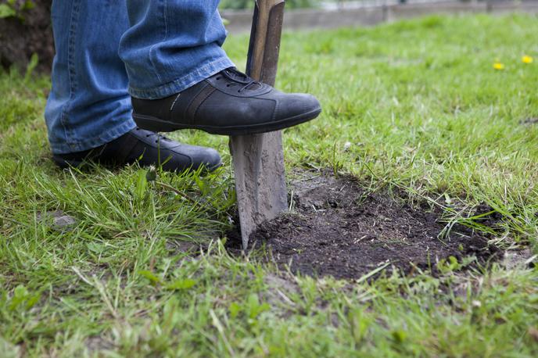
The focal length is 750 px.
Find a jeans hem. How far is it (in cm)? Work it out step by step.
Pixel: (182, 80)
Endpoints: (134, 97), (232, 62)
Size in pixels = sqrt((232 - 134)^2 + (97 - 62)^2) = 104 px
True size: about 16.5 cm
Distance = focal length * true size / size in pixels = 750 * 16.5 / 104 = 119.0 cm
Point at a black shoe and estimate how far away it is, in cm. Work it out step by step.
Pixel: (226, 107)
Endpoints: (134, 110), (318, 104)
Size in pixels = sqrt((318 - 134)^2 + (110 - 104)^2) = 184 px
True size: about 28.9 cm
Distance = focal length * true size / size in pixels = 750 * 28.9 / 184 = 117.8 cm
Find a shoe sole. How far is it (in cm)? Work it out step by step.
Pixel: (224, 130)
Endpoints: (138, 125), (321, 111)
Size in pixels = sqrt((321 - 138)^2 + (125 - 111)^2) = 184 px
True size: about 28.7 cm
Distance = focal length * true size / size in pixels = 750 * 28.7 / 184 = 117.0 cm
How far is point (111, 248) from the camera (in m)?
1.131
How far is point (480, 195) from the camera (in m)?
1.259
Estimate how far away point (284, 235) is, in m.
1.180
